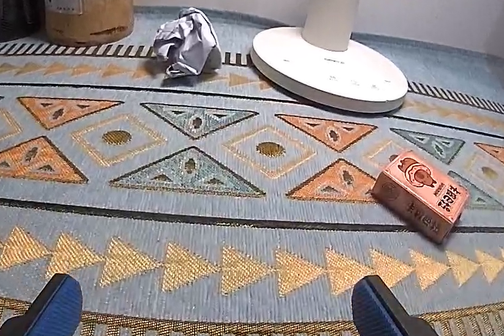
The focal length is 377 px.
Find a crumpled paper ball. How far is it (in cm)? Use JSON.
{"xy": [187, 46], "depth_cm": 29.1}
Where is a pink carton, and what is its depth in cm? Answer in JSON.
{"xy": [422, 195], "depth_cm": 19.7}
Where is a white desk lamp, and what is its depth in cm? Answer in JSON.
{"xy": [331, 67], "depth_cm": 32.3}
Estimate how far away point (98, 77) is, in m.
0.297
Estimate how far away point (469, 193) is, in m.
0.237
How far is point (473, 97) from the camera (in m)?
0.378
